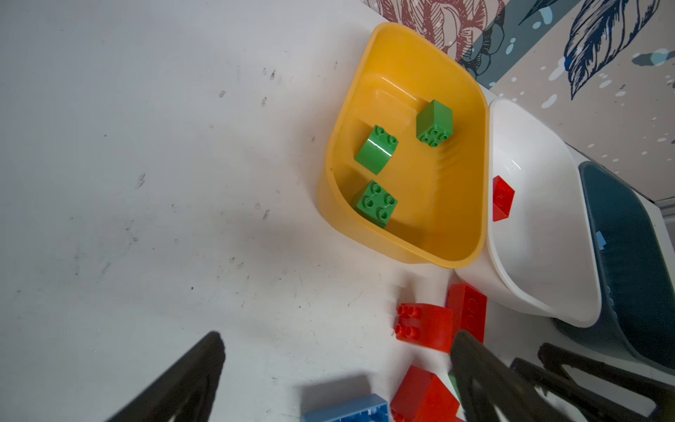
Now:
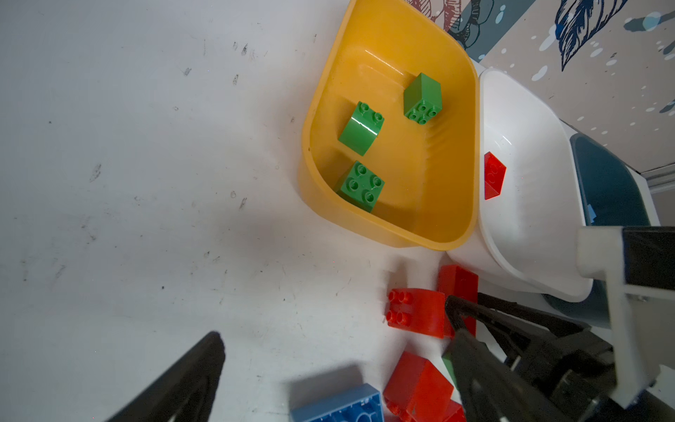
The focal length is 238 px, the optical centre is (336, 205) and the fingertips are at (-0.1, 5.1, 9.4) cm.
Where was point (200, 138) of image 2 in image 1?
[231, 153]
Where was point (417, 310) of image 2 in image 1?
[425, 325]
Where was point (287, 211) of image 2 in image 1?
[306, 223]
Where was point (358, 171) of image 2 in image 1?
[373, 189]
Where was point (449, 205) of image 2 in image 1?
[458, 226]
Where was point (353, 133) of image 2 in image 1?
[369, 153]
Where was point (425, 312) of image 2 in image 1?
[433, 327]
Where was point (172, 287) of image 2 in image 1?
[200, 288]
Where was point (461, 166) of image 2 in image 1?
[470, 189]
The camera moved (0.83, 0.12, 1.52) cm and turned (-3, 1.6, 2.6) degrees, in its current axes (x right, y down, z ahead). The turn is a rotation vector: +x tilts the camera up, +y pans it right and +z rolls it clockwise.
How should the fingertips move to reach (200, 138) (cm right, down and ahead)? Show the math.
Same point in image 1: (231, 153)
Lens distortion: small
Without the rotation = (231, 153) rotated by (3, -1.6, -2.6) degrees = (219, 144)
Disparity in x = 219 − 200 = 19 px
Pixels from centre = 219 − 336 = -117 px
Depth = (focal length × move right − pixels from centre × move ahead) ÷ disparity = (238 × 0.83 − (-117) × 1.52) ÷ 19 = (197.54 − (-177.84)) ÷ 19 = 375.38 ÷ 19 = 19.8 cm
Right of the camera ≈ -11.3 cm
Down from the camera ≈ -5.3 cm
Offset = (right, down, depth) − fingertips = (-11.3, -5.3, 19.8) − (-0.1, 5.1, 9.4) = (-11.2, -10.4, 10.4) cm
Would the fingertips close on that exact spot? no
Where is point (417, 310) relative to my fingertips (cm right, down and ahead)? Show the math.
Same point in image 1: (425, 325)
Lens distortion: small
Without the rotation = (425, 325) rotated by (3, -1.6, -2.6) degrees = (420, 305)
Disparity in y = 305 − 310 = -5 px, too small to triangulate
Depth ≈ 19.3 cm
Right of the camera ≈ 6.6 cm
Down from the camera ≈ 8.0 cm
Offset = (right, down, depth) − fingertips = (6.6, 8.0, 19.3) − (-0.1, 5.1, 9.4) = (6.7, 2.9, 9.9) cm
Would the fingertips close on that exact spot? no
